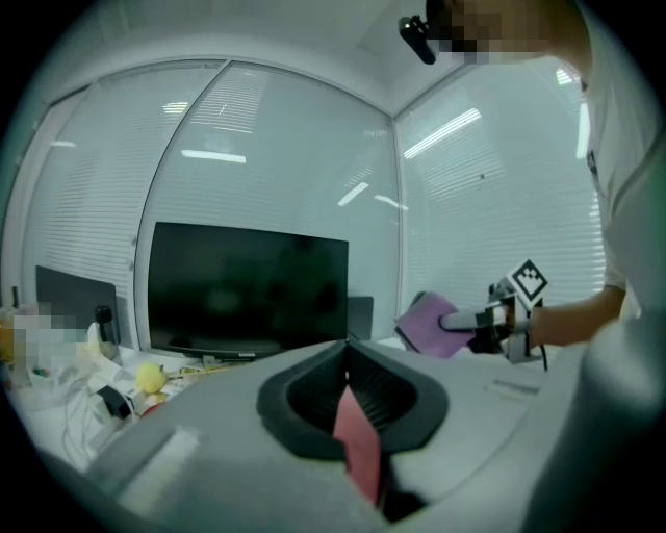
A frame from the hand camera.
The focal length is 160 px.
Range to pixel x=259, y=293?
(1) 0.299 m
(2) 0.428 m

(2) 0.428 m

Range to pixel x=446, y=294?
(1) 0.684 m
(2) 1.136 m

(1) 0.684 m

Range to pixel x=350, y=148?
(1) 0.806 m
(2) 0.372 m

(1) 0.806 m

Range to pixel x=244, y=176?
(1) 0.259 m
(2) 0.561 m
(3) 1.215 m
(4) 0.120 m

(2) 0.561 m

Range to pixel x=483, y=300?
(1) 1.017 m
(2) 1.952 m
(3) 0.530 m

(3) 0.530 m

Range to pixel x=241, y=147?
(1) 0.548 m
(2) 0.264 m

(1) 0.548 m

